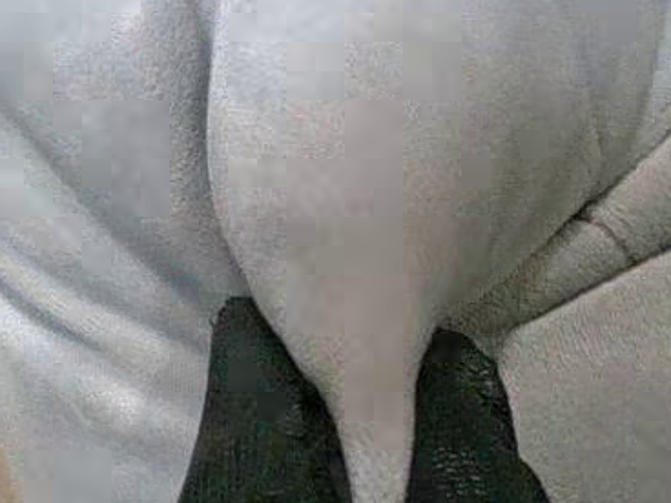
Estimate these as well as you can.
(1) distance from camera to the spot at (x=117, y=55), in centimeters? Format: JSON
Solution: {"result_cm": 8.7}
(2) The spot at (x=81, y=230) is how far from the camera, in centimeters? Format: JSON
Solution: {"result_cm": 10.7}
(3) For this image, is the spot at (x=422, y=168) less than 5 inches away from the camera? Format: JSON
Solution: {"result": true}
